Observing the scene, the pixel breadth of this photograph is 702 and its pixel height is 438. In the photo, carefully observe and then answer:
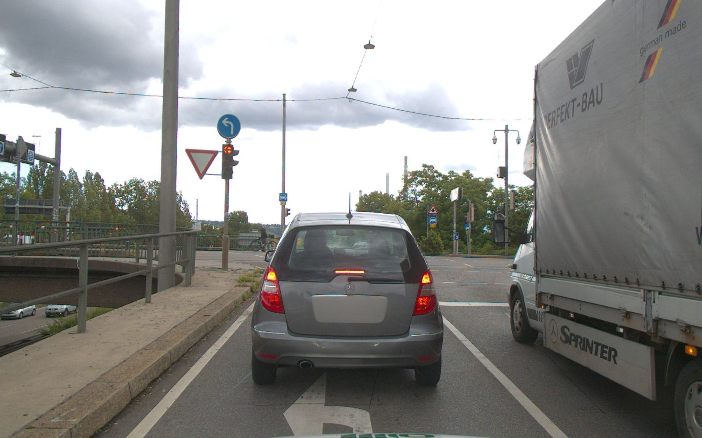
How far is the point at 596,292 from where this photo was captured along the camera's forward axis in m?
5.01

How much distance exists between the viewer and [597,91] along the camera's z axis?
15.9 feet

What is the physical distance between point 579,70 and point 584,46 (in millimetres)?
208

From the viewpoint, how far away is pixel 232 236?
4092 centimetres

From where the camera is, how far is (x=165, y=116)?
37.8ft

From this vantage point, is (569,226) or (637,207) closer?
(637,207)

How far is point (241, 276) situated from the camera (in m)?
14.0

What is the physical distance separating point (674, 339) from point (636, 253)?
64cm

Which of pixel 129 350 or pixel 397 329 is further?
pixel 129 350

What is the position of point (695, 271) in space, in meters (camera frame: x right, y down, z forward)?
(2.04, 0.32, 3.56)

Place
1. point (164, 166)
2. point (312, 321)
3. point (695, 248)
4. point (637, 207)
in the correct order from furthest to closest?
1. point (164, 166)
2. point (312, 321)
3. point (637, 207)
4. point (695, 248)

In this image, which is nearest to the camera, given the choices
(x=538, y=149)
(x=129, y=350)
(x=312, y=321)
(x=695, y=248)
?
(x=695, y=248)

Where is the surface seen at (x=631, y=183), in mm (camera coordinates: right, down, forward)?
(1984, -219, 4265)

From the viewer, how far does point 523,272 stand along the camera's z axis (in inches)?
305

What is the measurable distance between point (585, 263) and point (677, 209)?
147 cm

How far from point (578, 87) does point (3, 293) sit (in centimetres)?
1807

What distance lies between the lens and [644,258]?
13.6 feet

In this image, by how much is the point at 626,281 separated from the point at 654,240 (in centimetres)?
56

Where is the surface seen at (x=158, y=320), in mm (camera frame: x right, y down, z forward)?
(-2502, 1270, 7467)

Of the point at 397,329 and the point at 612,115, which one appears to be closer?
the point at 612,115

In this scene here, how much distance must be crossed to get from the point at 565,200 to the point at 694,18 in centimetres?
221

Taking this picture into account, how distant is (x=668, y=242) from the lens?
3.86 meters

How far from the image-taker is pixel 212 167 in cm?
1519
